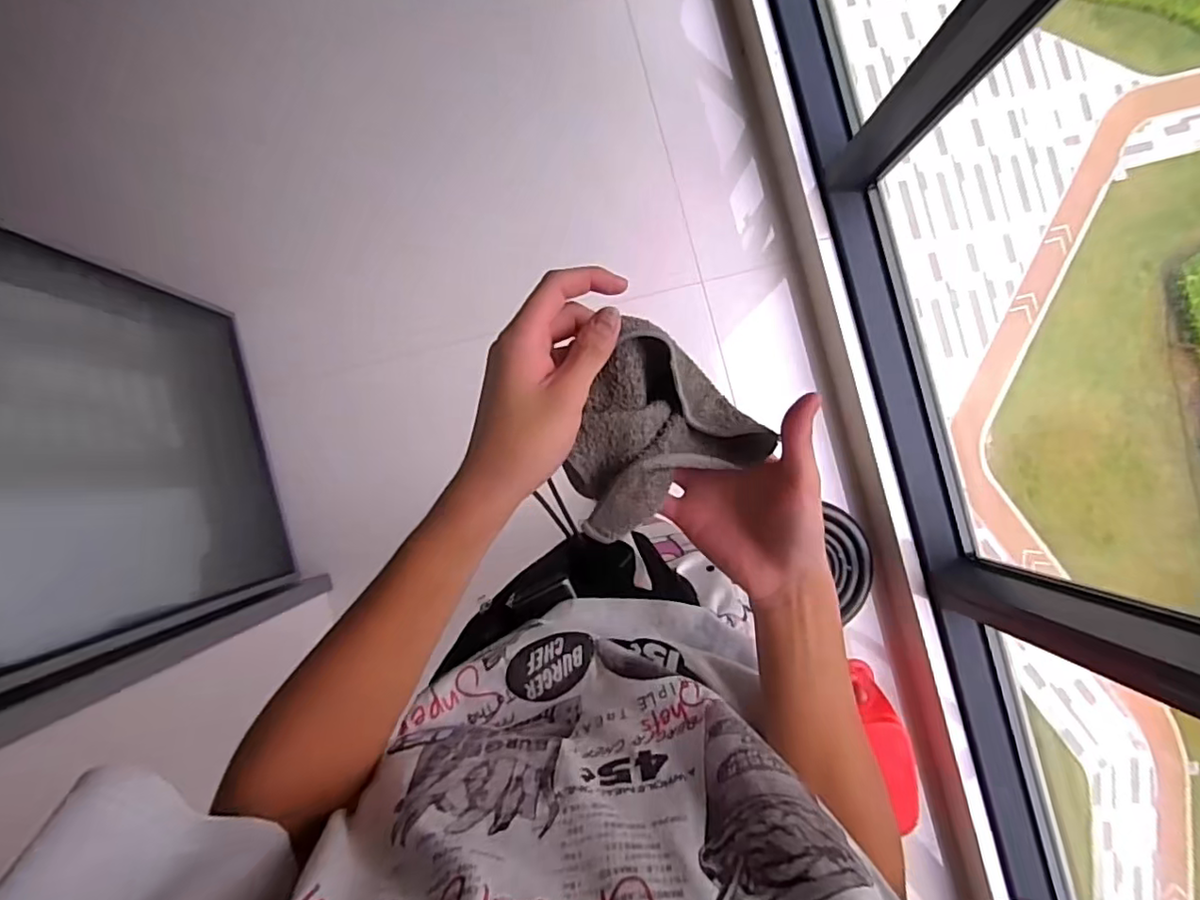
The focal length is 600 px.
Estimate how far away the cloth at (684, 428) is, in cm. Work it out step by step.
Endpoints: (622, 317), (773, 455)
Real size: about 13.5 cm
Apparent size = sqrt((773 - 622)^2 + (455 - 317)^2) = 205 px
Distance = focal length * real size / apparent size = 600 * 13.5 / 205 = 39.5 cm
